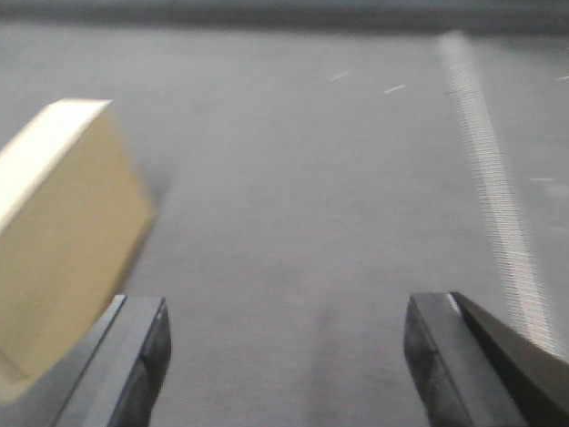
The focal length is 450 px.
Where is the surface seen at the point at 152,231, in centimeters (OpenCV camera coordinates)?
(-14.8, 2.0, 50.5)

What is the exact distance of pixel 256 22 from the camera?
0.887 m

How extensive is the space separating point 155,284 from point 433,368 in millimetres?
396

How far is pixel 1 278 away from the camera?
1.007ft

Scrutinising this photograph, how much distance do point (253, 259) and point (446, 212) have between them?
229mm

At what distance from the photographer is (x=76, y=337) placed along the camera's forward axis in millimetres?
384

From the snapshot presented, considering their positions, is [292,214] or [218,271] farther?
[292,214]

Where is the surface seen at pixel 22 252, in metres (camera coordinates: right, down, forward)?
(-0.186, 0.028, 0.321)

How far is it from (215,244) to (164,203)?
0.093 metres

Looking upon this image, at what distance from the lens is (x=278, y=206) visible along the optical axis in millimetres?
531

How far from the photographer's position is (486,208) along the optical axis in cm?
52.1

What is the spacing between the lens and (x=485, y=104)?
2.190 feet

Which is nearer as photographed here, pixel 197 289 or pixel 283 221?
pixel 197 289

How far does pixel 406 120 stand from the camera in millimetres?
647

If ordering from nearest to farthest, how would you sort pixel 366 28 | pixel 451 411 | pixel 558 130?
1. pixel 451 411
2. pixel 558 130
3. pixel 366 28

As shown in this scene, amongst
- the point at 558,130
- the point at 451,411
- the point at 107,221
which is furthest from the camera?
the point at 558,130

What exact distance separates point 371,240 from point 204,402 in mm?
235

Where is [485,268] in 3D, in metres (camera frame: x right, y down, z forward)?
(0.205, 0.056, 0.464)

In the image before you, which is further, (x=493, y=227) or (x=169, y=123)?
(x=169, y=123)

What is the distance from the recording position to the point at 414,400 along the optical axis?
372mm

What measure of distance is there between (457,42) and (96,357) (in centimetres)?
87.2

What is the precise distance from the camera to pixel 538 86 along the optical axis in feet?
2.286

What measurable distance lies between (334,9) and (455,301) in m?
0.841
